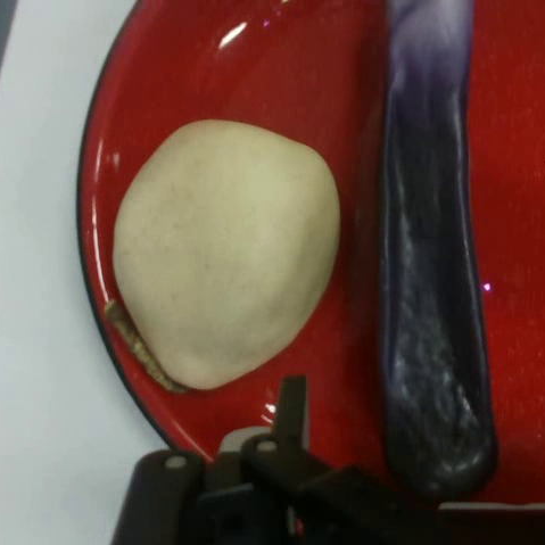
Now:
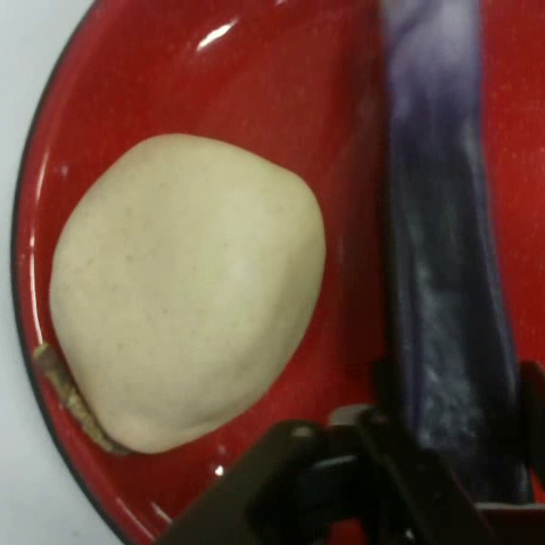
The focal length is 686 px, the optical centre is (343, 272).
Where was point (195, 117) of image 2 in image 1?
[223, 105]
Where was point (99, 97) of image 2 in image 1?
[141, 93]
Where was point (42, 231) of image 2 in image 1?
[102, 210]
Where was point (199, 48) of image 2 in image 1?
[222, 44]
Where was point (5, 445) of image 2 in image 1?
[83, 394]
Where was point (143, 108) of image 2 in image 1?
[179, 100]
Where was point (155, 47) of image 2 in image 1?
[185, 46]
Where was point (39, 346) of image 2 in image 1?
[106, 304]
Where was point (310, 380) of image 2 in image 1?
[335, 326]
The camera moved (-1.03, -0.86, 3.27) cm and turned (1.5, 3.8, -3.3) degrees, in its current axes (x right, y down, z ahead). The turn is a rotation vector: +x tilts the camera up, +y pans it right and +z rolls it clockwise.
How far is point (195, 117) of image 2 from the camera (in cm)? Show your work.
Same point in image 1: (223, 105)
Lens distortion: small
Corrected for the turn = (223, 105) rotated by (-1.5, -3.8, 3.3) degrees = (186, 114)
Parallax in x = 186 - 195 = -9 px, too small to triangulate
Depth by eye ≈ 22.6 cm
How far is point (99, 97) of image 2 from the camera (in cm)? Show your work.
Same point in image 1: (141, 93)
Lens distortion: small
Corrected for the turn = (141, 93) rotated by (-1.5, -3.8, 3.3) degrees = (102, 96)
Parallax in x = 102 - 99 = 3 px, too small to triangulate
Depth by eye ≈ 21.3 cm
